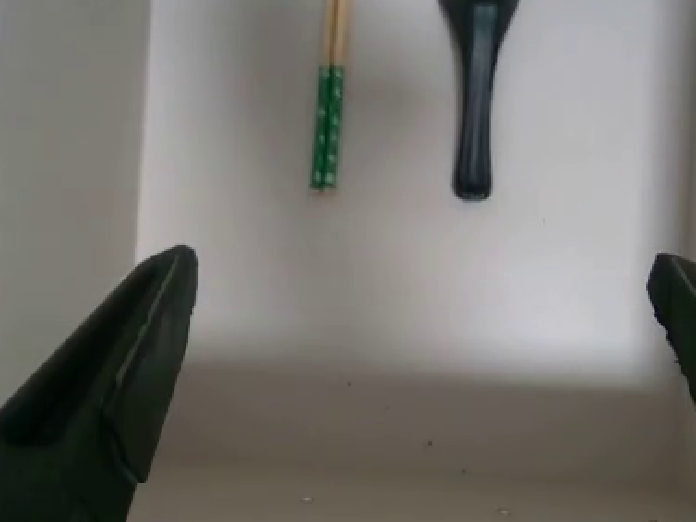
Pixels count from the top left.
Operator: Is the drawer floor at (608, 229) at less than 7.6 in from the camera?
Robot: No
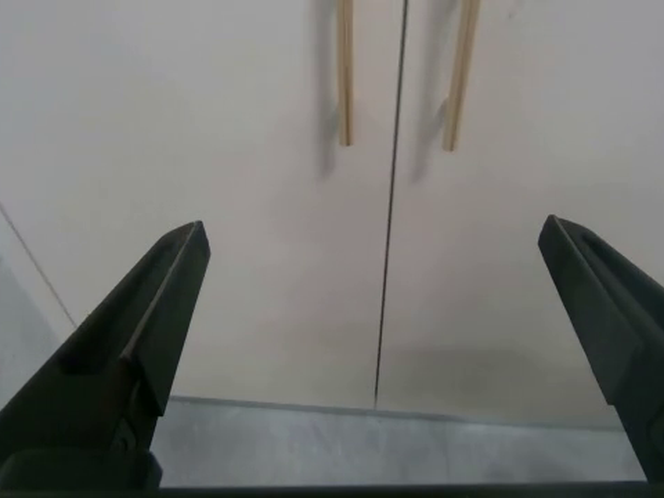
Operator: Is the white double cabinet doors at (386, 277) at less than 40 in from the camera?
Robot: Yes
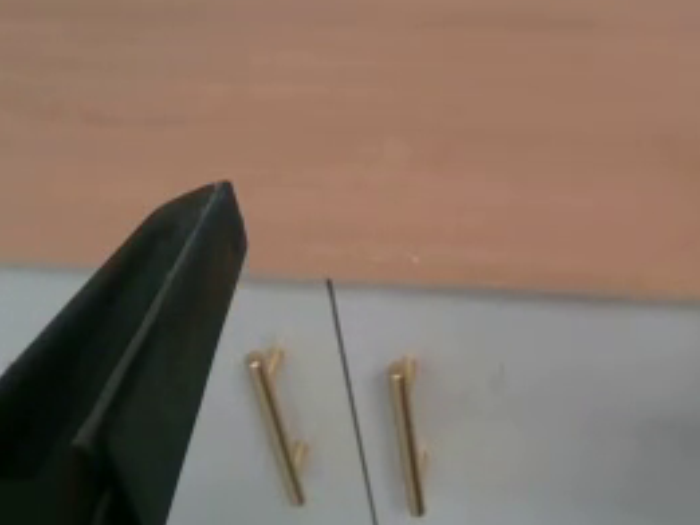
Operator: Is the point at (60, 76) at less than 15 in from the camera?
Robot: No
